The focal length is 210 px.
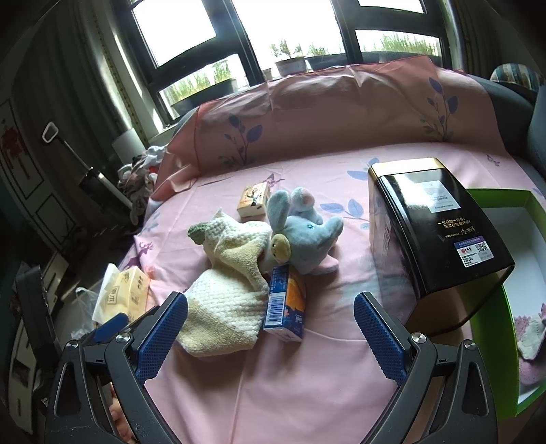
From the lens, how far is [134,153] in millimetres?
928

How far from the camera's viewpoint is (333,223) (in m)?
0.226

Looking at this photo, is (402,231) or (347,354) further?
(347,354)

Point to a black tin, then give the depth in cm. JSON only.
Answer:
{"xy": [440, 236], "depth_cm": 10.7}

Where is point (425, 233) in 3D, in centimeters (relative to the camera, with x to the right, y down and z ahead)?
(10.3, 0.0, 11.4)

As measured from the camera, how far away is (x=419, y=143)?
1.301 ft

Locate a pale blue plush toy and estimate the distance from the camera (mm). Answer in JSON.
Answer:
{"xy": [304, 232], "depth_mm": 221}

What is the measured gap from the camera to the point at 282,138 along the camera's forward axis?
52.3 cm

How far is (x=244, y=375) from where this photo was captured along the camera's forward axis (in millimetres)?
195

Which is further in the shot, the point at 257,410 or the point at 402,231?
the point at 257,410

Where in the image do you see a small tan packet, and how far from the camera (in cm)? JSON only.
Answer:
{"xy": [254, 202], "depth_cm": 37.9}

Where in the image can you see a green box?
[505, 239]

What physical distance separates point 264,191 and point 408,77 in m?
0.515

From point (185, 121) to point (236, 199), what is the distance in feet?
1.329

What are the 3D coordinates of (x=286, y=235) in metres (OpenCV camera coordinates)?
(0.017, 0.001, 0.224)

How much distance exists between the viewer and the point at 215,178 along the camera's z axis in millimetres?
557

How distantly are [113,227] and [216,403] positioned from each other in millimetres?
2101

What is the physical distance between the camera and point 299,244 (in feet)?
0.712

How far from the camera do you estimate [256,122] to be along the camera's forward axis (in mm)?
519

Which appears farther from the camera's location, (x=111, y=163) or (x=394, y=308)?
(x=111, y=163)

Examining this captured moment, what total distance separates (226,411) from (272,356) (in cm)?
8.7
